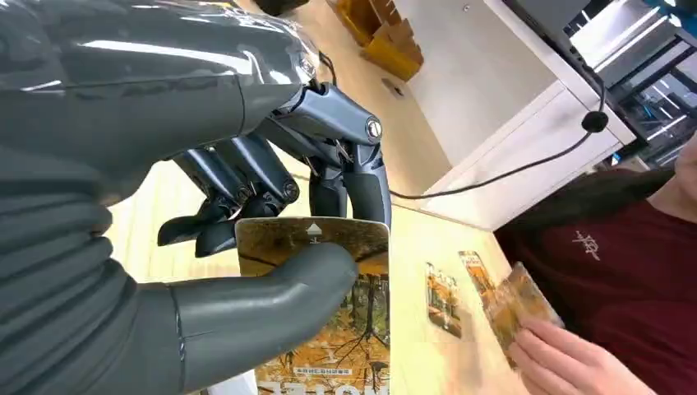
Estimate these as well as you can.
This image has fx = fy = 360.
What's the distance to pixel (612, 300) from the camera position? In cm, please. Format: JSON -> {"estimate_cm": 51.6}
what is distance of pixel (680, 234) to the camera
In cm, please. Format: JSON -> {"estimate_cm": 49.8}
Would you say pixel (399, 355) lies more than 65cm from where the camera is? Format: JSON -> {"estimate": false}
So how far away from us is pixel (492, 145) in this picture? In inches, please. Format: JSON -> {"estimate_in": 17.1}
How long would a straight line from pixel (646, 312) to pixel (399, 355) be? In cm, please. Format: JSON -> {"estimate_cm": 39.0}
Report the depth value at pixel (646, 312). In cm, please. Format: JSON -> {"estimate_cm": 48.0}
